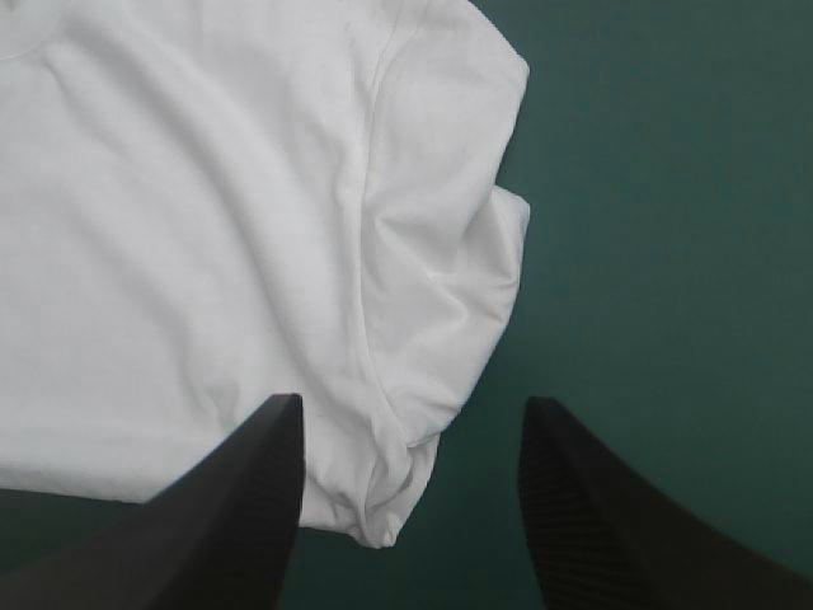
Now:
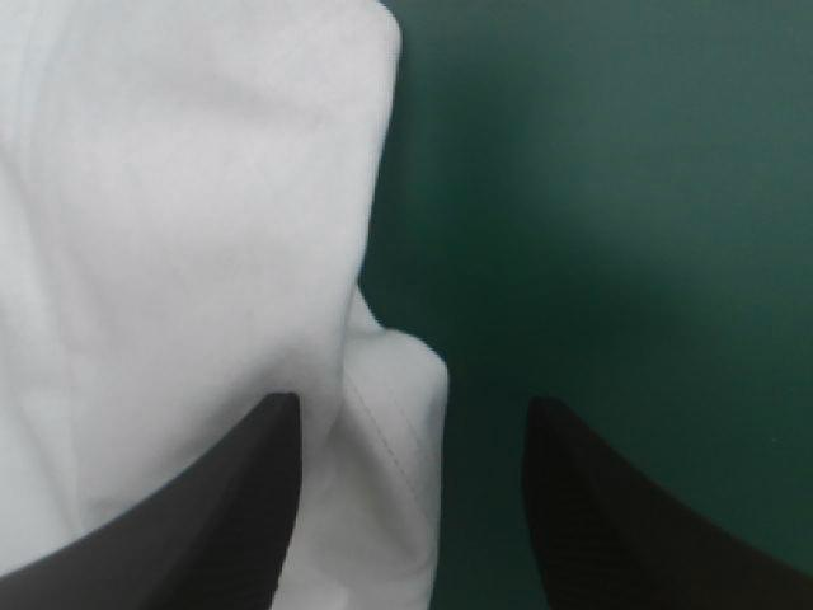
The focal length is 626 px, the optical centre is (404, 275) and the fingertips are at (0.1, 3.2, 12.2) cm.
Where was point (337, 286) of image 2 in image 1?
[497, 149]
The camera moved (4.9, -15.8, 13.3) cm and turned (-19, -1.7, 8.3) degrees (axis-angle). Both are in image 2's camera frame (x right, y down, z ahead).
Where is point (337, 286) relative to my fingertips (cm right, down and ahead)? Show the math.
Same point in image 1: (497, 149)
Lens distortion: small
Corrected for the turn = (497, 149) rotated by (19, 1.7, -8.3) degrees = (492, -109)
Shift in y = -109 - 286 = -395 px
Pixels from centre = -109 - 275 = -384 px
Depth = (focal length * move down - pixels from centre * move ahead) / shift = (626 * (-15.8) - (-384) * 13.3) / (-395) = (-9890.8 - (-5107.2)) / (-395) = -4783.6 / (-395) = 12.1 cm
Right of the camera = (x - centre x) * depth / focal length = (337 - 404) * 12.1 / 626 = -1.3 cm
Down from the camera = (y - centre y) * depth / focal length = (286 - 275) * 12.1 / 626 = 0.2 cm
From the fingertips = (right, down, depth) - fingertips = (-1.3, 0.2, 12.1) - (0.1, 3.2, 12.2) = (-1.4, -3.0, -0.1) cm
Between the fingers? no
